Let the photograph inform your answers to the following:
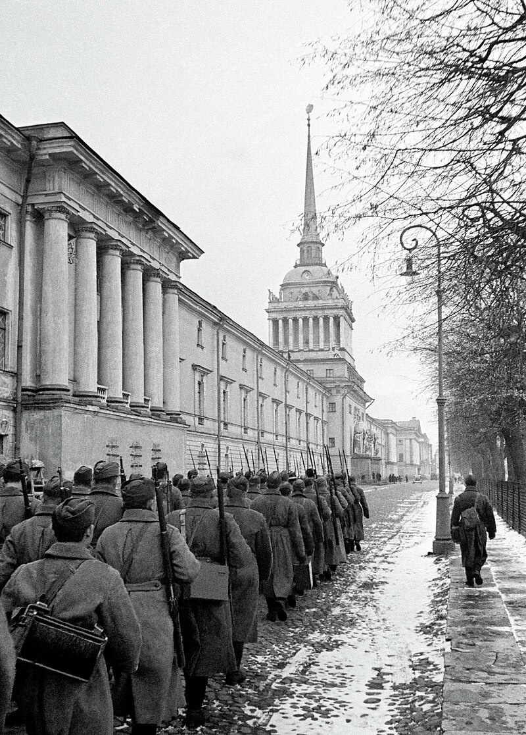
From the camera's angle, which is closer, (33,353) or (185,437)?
(33,353)

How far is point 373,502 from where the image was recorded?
1736 inches

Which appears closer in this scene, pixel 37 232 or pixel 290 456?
pixel 37 232

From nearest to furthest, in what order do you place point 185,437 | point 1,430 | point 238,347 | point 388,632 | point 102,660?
point 102,660 → point 388,632 → point 1,430 → point 185,437 → point 238,347

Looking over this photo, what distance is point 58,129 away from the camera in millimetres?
24141

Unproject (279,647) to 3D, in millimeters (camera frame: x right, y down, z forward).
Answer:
(194, 3241, 8875)

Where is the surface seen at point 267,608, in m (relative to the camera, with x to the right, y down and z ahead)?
(0.06, 3.60, 11.42)

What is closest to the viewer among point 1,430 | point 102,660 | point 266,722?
point 102,660

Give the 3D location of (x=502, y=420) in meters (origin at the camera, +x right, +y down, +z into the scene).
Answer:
(7.21, 1.61, 23.08)

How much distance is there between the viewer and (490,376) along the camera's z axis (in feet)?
66.5

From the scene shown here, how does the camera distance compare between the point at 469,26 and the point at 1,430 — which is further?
the point at 1,430

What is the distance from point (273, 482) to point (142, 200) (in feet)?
67.5

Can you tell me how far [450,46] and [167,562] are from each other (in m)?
5.20

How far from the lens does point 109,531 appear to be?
5492mm

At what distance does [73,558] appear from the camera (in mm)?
4113

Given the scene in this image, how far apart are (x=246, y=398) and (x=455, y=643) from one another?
4689 centimetres

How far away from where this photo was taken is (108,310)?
2834 cm

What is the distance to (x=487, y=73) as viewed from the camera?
701cm

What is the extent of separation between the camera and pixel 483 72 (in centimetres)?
707

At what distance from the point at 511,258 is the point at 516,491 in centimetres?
1575

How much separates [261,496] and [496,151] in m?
5.80

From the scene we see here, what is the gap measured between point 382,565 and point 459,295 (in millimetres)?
8347

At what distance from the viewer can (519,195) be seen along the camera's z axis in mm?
8430
